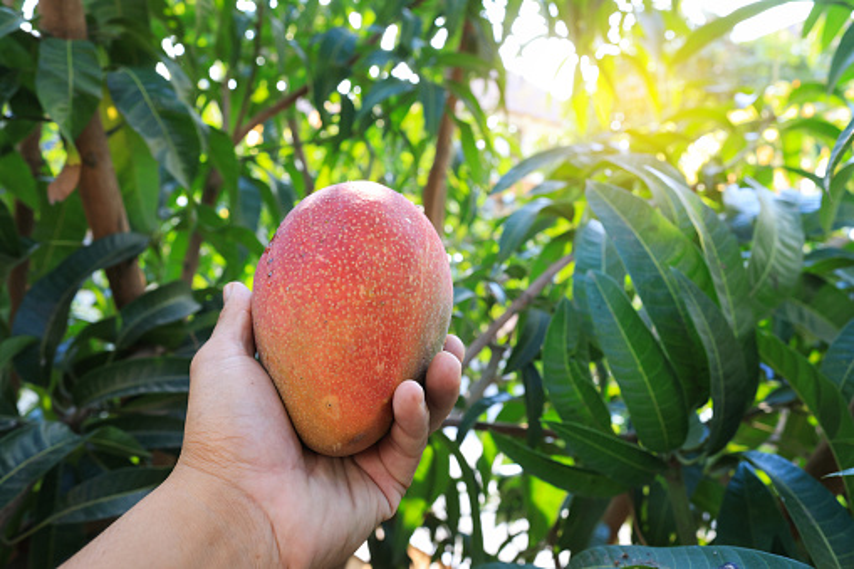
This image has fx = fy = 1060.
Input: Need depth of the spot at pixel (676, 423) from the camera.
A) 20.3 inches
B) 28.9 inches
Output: A
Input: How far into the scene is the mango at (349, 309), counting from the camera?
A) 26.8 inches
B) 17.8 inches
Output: B
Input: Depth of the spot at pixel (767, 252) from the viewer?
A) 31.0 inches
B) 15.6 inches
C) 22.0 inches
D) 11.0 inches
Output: C
